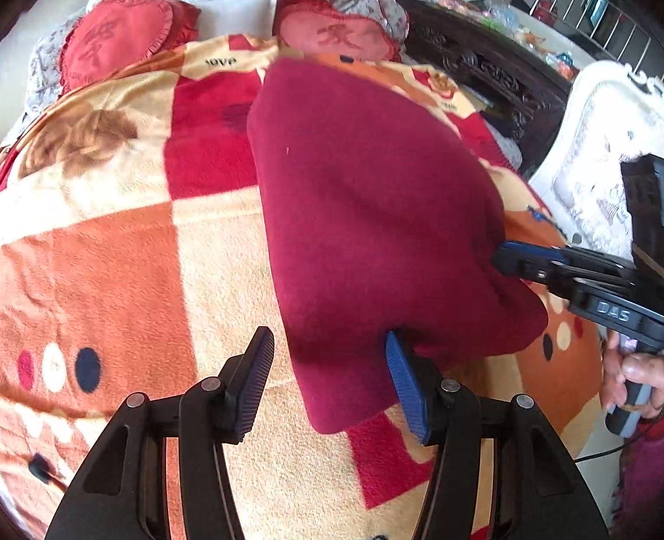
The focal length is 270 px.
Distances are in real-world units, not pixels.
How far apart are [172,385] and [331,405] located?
3.83 inches

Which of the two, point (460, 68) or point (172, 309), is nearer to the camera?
point (172, 309)

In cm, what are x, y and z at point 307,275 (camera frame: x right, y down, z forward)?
(-1.2, 0.3, 12.6)

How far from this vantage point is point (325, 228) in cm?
13.0

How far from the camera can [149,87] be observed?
231mm

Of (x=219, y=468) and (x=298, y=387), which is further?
(x=298, y=387)

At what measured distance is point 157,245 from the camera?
6.23 inches

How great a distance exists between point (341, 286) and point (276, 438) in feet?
0.328

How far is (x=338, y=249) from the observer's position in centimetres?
12.8

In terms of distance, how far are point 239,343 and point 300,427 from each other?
6.4cm

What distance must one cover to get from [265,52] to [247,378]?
1.553 feet

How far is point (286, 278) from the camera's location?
0.128 metres

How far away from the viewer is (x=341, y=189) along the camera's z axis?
13.6cm

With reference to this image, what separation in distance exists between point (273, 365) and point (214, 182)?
0.134m

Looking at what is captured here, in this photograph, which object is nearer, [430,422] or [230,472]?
[430,422]

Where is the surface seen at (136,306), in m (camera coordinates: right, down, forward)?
(-0.133, 0.025, 0.144)

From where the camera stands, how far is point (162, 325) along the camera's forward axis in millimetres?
144

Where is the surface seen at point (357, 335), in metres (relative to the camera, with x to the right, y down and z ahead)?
(0.012, 0.032, 0.125)

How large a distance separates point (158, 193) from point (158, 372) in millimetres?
127

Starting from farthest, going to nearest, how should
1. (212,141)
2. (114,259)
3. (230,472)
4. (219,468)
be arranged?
(212,141)
(114,259)
(230,472)
(219,468)

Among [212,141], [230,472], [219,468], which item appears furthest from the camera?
[212,141]

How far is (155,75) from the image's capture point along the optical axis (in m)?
0.235

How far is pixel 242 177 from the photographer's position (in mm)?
179
